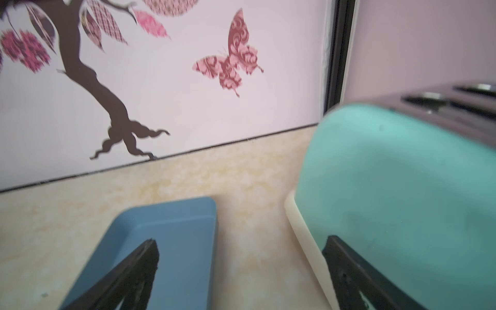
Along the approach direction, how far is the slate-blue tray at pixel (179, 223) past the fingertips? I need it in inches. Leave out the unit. 6.4
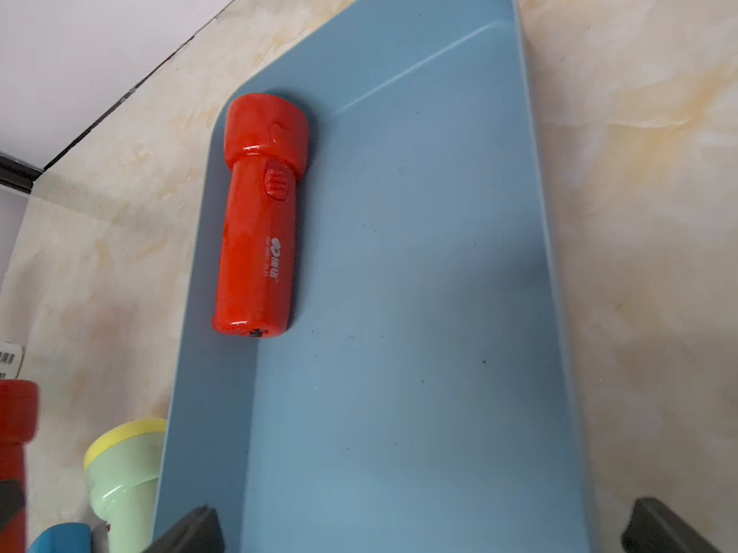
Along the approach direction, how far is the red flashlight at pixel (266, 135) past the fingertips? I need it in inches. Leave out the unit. 6.6
